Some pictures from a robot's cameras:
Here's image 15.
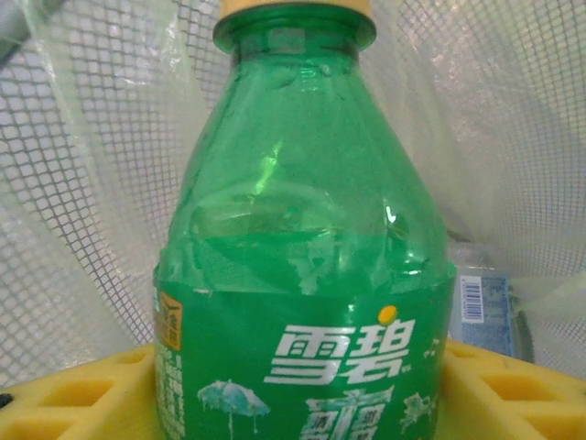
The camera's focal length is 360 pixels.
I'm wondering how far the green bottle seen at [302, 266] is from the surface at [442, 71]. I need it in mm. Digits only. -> 131
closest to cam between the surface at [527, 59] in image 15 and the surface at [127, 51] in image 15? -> surface at [127, 51] in image 15
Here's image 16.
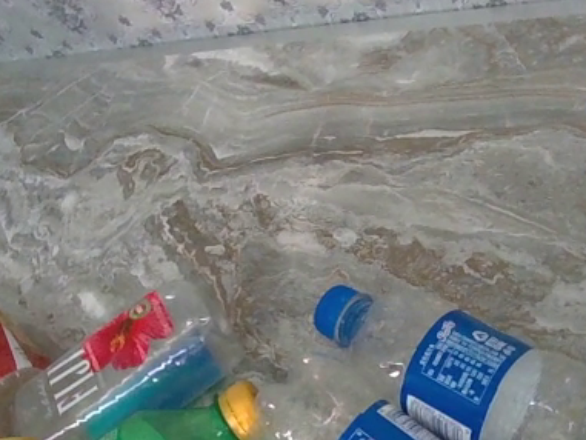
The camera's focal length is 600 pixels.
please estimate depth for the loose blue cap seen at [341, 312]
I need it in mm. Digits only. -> 310
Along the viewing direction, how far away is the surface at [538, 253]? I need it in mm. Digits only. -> 328
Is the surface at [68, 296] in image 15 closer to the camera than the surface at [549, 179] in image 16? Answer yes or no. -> yes
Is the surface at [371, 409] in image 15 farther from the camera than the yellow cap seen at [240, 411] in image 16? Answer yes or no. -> no
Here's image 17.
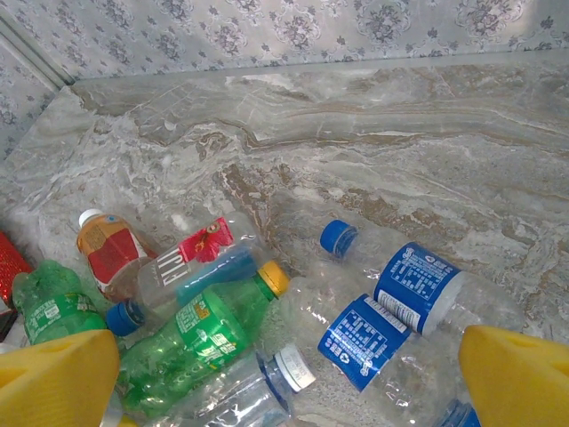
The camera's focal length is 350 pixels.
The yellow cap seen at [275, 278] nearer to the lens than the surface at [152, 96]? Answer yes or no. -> yes
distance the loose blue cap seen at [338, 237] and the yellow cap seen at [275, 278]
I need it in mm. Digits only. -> 64
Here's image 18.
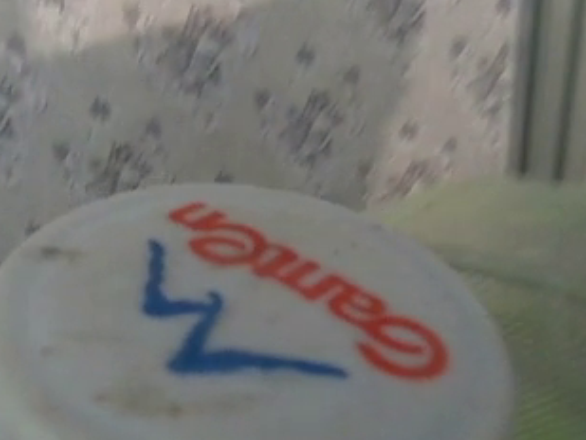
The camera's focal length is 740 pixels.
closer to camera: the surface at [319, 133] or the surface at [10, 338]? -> surface at [10, 338]
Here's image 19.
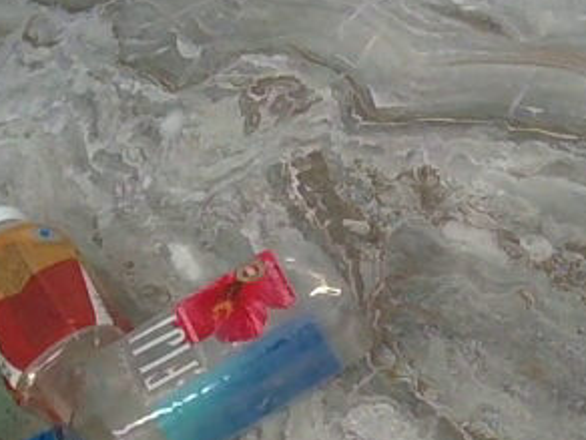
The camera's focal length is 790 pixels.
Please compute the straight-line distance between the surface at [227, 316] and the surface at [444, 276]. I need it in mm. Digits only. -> 108
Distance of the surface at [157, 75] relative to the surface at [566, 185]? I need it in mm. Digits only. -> 288
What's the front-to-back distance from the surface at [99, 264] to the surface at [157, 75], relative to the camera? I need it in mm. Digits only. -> 86
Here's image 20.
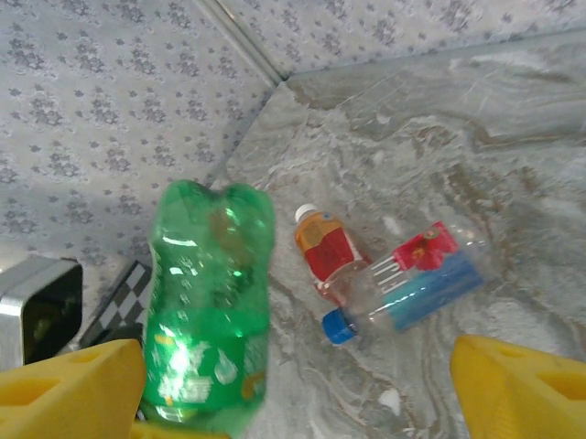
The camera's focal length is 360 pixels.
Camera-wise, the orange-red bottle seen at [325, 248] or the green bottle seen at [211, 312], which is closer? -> green bottle
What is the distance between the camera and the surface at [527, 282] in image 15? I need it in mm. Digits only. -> 244
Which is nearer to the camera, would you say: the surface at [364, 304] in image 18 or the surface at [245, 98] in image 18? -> surface at [364, 304] in image 18
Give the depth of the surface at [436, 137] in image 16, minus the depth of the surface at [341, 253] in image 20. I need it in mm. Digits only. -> 53
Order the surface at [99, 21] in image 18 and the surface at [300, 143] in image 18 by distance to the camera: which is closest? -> surface at [99, 21] in image 18
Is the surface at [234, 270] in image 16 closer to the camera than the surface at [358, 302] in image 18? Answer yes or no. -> no
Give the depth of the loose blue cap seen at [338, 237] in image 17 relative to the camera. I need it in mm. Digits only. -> 297
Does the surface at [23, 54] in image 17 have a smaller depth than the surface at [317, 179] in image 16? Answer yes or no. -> no
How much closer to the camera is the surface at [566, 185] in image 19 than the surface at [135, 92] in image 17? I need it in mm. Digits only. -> 215
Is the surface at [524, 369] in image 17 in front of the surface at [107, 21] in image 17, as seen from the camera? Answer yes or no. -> yes
